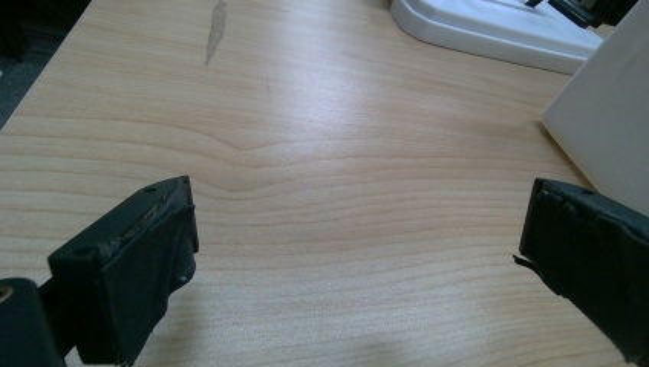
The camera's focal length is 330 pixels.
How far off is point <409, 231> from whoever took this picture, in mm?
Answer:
143
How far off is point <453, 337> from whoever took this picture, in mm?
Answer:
117
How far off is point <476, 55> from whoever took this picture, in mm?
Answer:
298
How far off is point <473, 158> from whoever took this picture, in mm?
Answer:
192
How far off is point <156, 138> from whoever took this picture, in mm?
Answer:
140
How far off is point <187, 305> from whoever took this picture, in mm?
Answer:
101
